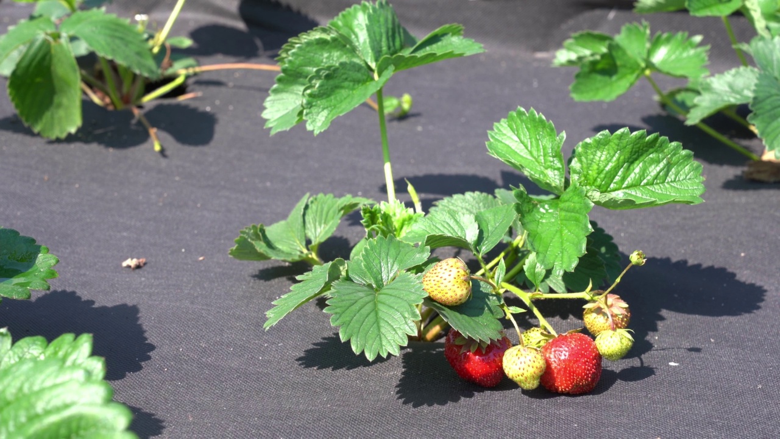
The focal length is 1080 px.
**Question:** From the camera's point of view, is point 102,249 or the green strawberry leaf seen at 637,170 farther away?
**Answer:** Point 102,249.

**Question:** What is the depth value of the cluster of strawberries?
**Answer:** 526 millimetres.

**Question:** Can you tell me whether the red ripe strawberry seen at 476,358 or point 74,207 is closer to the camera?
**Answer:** The red ripe strawberry seen at 476,358.

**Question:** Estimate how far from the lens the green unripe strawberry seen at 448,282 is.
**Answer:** 503 millimetres.

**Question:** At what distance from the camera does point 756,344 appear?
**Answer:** 565 millimetres.

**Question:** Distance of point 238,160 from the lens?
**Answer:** 784 millimetres.

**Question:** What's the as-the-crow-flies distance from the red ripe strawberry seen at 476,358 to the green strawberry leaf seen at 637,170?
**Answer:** 126 millimetres.

